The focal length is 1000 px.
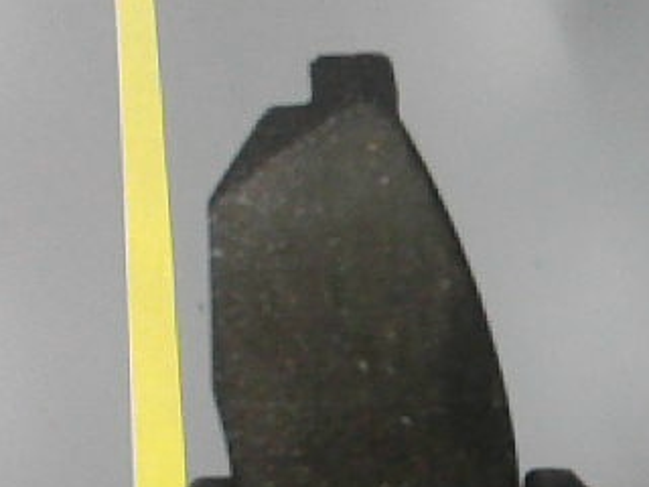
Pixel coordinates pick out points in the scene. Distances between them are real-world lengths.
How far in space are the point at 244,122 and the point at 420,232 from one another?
1252 millimetres

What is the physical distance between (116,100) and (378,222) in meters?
1.27

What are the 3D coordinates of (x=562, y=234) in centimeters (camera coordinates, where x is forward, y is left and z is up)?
(132.7, -32.0, 1.2)

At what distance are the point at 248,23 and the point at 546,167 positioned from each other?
0.47m

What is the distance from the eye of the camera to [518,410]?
46.04 inches

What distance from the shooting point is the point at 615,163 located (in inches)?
55.56

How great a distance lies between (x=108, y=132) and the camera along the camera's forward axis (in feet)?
4.32

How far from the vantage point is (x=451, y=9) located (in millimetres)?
1541

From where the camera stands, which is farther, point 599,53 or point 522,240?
point 599,53

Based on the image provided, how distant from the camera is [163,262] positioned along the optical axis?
47.96 inches

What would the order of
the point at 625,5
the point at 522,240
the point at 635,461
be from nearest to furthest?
the point at 635,461 < the point at 522,240 < the point at 625,5

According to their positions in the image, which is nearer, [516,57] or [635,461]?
[635,461]

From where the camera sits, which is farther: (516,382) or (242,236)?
(516,382)

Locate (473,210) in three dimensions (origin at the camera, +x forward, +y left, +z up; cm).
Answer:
(133.0, -20.0, 4.5)

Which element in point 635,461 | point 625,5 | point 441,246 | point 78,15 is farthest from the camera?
point 625,5

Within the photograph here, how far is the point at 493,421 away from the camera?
12.2 cm

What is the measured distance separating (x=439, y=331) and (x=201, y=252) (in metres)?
1.12

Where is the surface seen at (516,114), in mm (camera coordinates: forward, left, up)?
(1437, -277, 185)

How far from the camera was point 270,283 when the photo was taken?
0.13 m

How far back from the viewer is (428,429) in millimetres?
123

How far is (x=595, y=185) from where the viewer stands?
4.533ft

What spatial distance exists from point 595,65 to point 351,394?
4.844ft

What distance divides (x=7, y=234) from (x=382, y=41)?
597 millimetres
